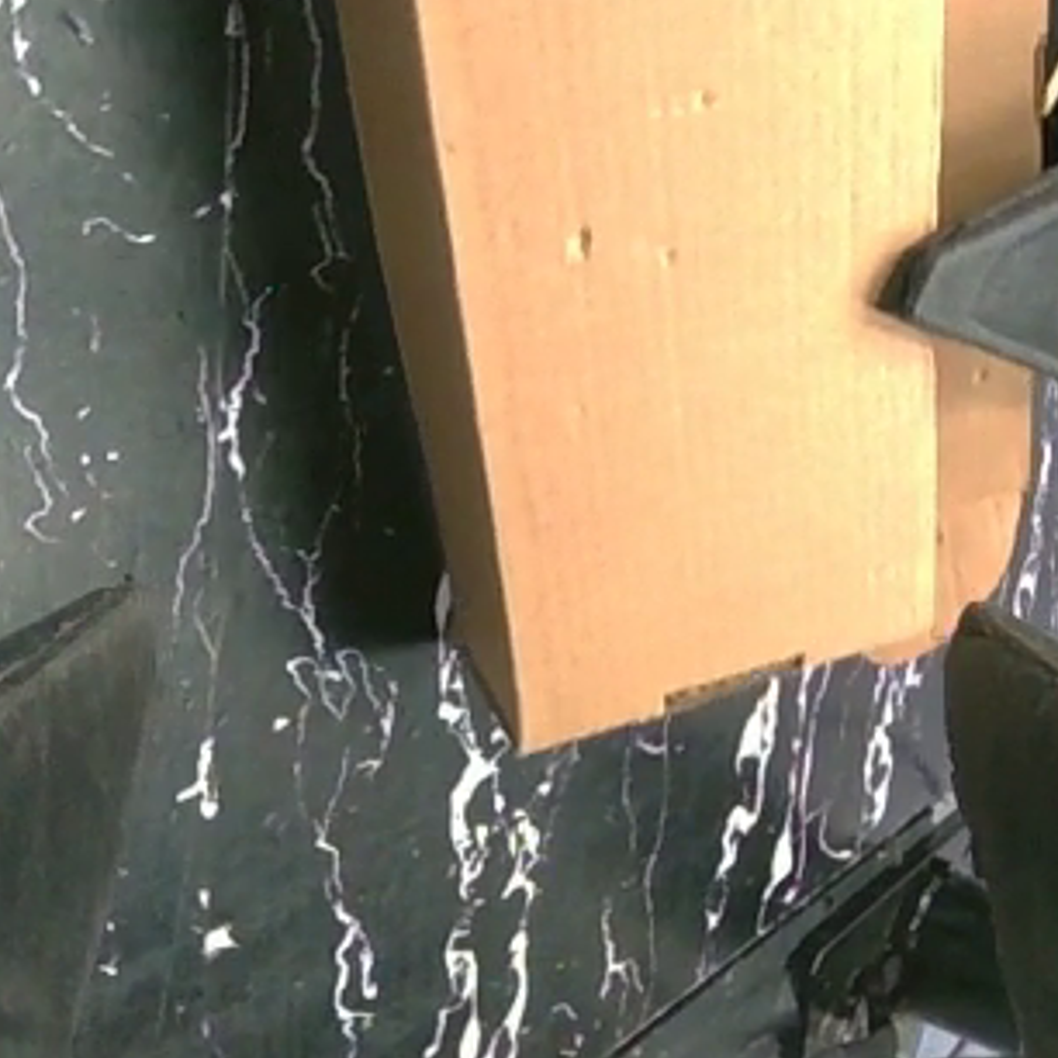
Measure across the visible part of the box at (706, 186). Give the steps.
Physical size ~ 12.1 cm
Edge pixels: (376, 215), (1034, 158)
Size in pixels = sqrt((1034 - 376)**2 + (215 - 158)**2) = 660 px
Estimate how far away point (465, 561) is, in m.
0.249
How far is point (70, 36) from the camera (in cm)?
20.5
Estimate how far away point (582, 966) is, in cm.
37.1
